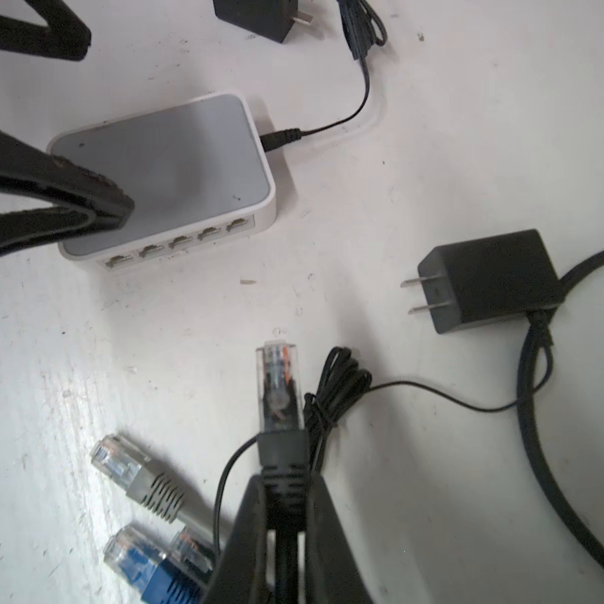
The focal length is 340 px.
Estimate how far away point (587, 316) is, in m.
0.172
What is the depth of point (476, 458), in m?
0.152
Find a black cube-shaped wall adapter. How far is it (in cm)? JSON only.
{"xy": [487, 280], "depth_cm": 14.9}
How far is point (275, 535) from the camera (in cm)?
8.1
